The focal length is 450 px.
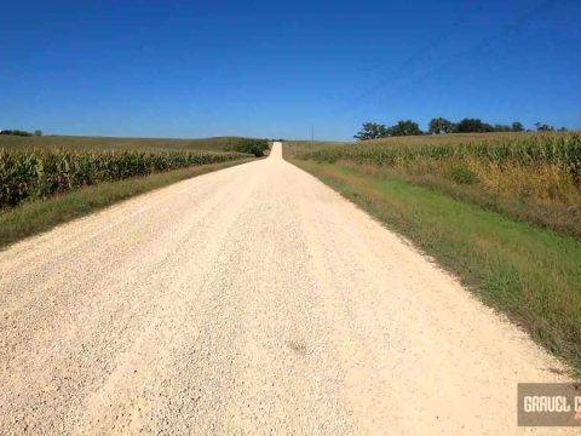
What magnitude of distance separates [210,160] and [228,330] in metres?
54.5

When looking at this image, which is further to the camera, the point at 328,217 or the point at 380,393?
the point at 328,217

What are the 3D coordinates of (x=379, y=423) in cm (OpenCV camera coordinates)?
(59, 137, 308)

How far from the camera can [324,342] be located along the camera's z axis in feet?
14.0

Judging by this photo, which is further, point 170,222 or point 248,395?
point 170,222

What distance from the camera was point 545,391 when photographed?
141 inches

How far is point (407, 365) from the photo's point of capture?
3.89 metres

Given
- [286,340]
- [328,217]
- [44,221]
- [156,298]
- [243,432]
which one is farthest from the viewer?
[328,217]

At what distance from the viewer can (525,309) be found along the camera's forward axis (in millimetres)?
5192

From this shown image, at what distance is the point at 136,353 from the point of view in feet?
12.7

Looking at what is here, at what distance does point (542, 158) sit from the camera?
16.8 metres

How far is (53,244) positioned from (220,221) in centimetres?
387

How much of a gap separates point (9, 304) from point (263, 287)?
2.96m

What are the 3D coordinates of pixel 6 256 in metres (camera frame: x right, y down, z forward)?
(-4.50, 0.61, 6.84)

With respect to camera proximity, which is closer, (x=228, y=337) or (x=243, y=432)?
(x=243, y=432)

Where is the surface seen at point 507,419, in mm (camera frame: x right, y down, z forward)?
(1487, 1386, 3226)

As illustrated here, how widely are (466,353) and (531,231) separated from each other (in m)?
6.80

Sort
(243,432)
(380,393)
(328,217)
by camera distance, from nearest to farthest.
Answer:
(243,432)
(380,393)
(328,217)

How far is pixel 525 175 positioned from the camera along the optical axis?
50.8ft

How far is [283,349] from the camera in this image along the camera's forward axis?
161 inches

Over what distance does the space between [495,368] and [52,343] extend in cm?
386

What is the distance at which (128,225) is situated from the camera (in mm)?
9725

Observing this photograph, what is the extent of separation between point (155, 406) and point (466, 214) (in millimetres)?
10515
